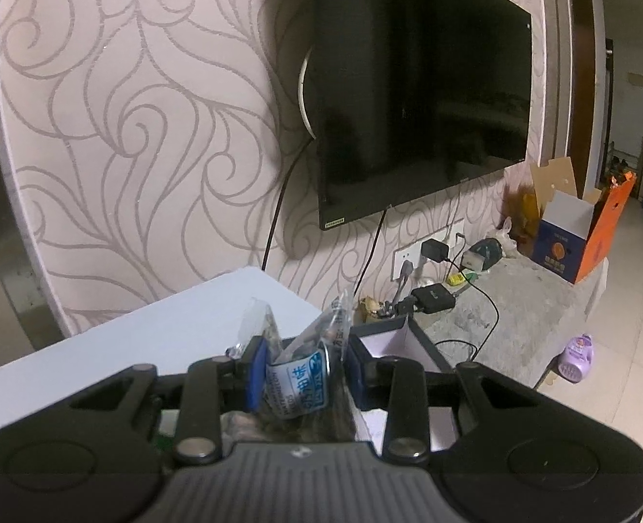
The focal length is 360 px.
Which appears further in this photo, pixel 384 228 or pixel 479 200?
pixel 479 200

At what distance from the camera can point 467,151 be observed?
0.819 m

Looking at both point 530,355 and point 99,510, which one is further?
point 530,355

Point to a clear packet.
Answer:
[297, 385]

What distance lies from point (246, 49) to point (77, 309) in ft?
1.589

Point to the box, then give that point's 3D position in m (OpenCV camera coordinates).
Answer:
(414, 341), at (0.085, 0.073, 0.316)

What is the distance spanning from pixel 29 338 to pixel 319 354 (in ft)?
1.563

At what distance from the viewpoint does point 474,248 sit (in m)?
1.160

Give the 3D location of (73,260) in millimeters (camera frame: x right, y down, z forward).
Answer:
(-359, -1, 436)

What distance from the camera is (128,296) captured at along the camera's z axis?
0.513m

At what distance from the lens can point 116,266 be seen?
48.4cm

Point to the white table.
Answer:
(113, 341)

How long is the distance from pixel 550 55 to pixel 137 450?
181.5 centimetres

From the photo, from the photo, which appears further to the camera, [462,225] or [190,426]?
[462,225]

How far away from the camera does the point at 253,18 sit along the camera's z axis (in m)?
0.466

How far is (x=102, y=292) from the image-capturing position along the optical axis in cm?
48.1

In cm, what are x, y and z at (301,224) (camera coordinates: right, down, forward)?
(-3.8, -7.0, 67.9)

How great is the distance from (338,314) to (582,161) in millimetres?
2990

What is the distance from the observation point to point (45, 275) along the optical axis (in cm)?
41.0

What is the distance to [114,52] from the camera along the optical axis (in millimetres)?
365
